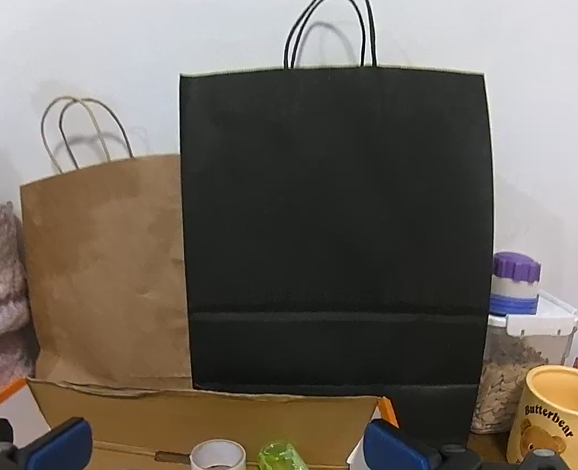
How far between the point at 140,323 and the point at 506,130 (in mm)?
449

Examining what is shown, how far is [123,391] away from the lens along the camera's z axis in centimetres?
31.7

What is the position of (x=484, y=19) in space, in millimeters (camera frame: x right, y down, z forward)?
(234, -264, 406)

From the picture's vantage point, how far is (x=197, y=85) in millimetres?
328

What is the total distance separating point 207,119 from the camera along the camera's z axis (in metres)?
0.329

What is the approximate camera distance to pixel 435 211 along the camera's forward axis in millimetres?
319

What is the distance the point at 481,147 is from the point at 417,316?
0.491ft

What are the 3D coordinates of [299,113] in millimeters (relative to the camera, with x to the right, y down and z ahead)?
(10, -98, 324)

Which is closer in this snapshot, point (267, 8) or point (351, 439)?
point (351, 439)

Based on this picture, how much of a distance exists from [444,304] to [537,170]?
0.781ft

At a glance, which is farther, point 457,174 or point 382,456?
point 457,174

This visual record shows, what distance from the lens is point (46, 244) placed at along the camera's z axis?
0.406m

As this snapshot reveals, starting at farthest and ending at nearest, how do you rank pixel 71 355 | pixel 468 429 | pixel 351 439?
1. pixel 71 355
2. pixel 468 429
3. pixel 351 439

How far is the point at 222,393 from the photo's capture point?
31.1cm

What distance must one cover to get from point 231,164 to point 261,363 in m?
0.167

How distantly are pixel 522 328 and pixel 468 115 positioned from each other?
184 mm

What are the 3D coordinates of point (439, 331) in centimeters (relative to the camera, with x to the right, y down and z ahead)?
(12.8, 7.5, 32.7)

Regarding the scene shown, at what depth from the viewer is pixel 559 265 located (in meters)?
0.435

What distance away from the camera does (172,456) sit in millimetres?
319

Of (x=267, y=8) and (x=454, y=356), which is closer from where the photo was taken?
(x=454, y=356)

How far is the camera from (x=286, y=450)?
11.50 inches

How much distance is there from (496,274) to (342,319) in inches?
5.93

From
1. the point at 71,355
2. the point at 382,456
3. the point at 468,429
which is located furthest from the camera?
the point at 71,355
